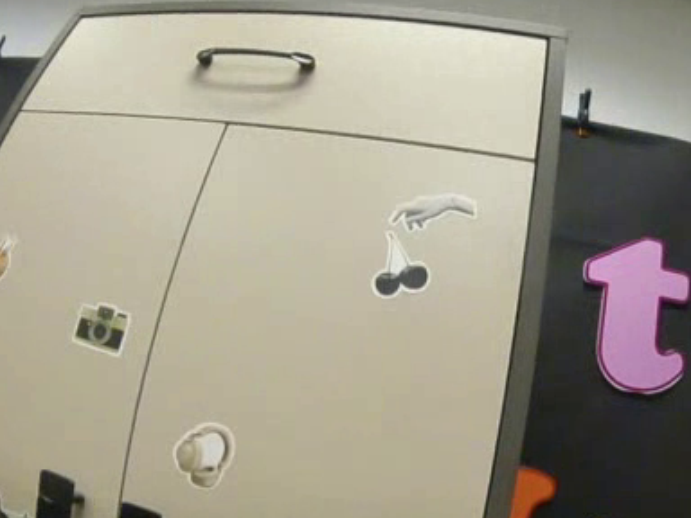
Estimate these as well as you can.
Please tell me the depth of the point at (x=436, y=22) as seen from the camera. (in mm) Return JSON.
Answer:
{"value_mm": 523}
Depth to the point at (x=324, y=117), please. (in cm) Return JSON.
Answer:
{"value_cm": 48.5}
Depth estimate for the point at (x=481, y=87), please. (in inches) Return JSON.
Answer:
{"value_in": 18.7}
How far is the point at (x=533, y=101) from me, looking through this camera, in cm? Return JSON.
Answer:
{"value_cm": 46.0}
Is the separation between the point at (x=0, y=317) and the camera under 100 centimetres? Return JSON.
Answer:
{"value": true}
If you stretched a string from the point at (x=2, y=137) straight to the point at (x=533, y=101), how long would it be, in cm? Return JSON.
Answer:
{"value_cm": 56.0}
